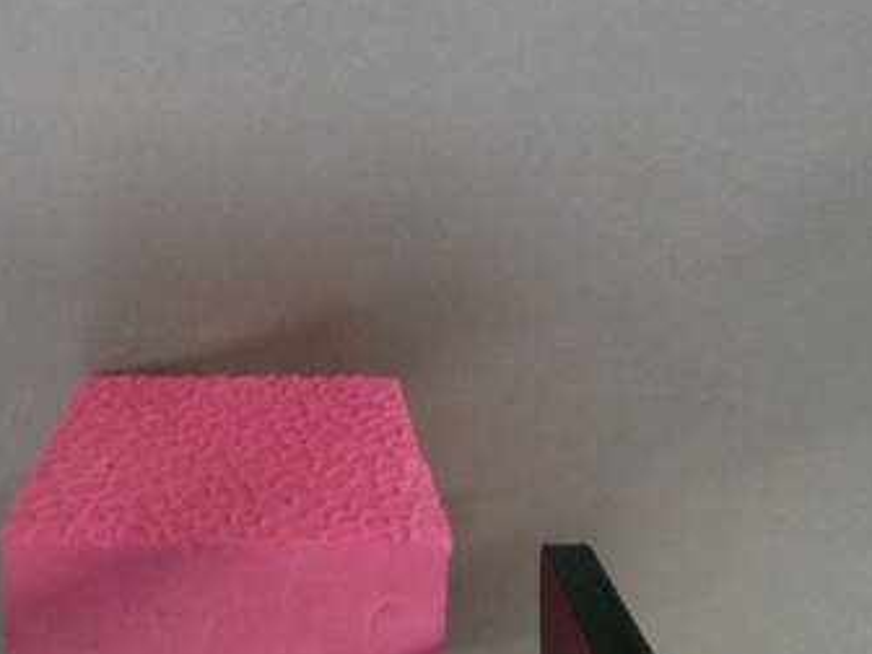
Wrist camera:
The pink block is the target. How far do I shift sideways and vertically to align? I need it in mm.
left: 0 millimeters and up: 19 millimeters
